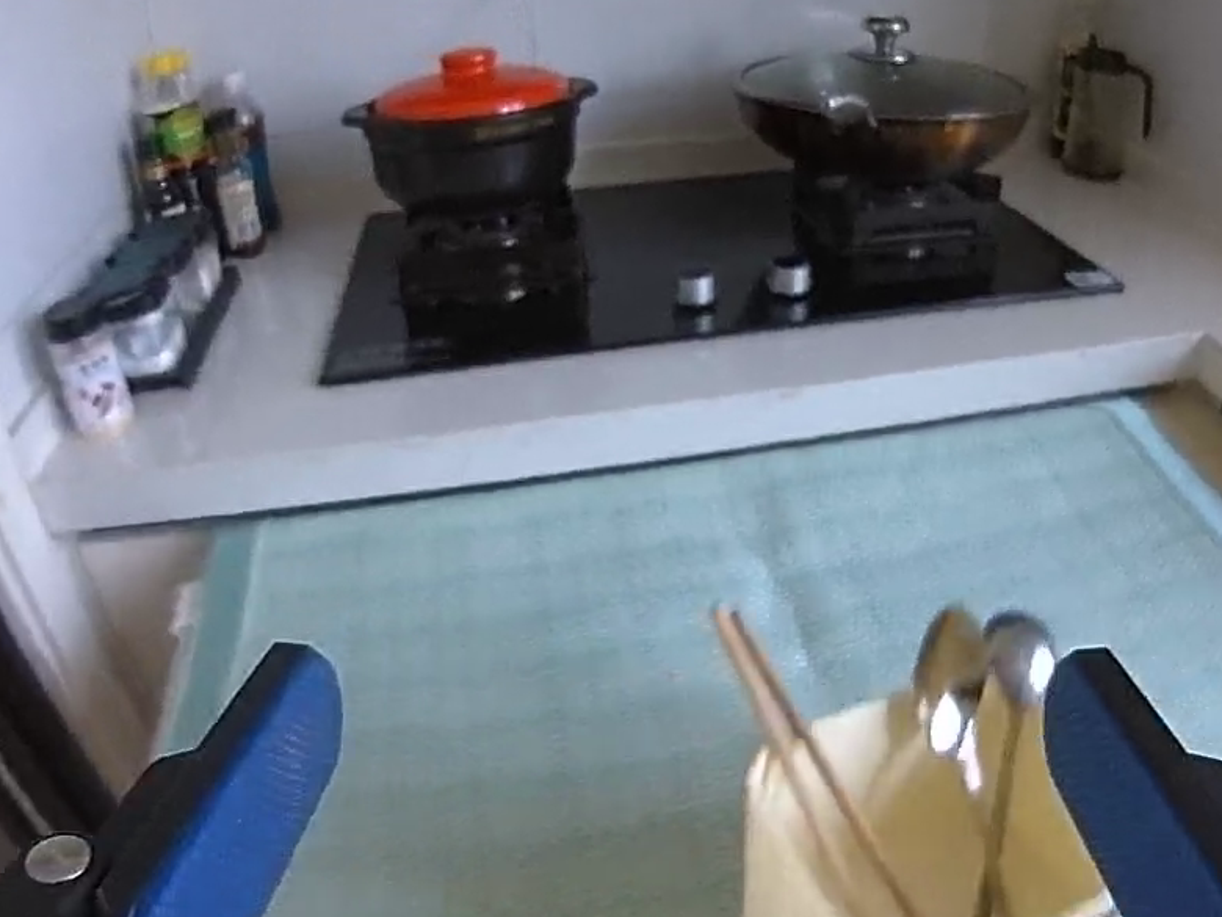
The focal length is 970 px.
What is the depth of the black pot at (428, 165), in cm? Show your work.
True size ≈ 19.6 cm
Edges: (372, 162), (576, 138)
Size in pixels = √((576 − 372)² + (162 − 138)²) = 205 px
Depth = focal length × true size ÷ size in pixels = 970 × 19.6 ÷ 205 = 92.7 cm
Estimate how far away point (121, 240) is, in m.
0.899
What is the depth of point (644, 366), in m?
0.776
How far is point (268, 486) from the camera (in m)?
0.687
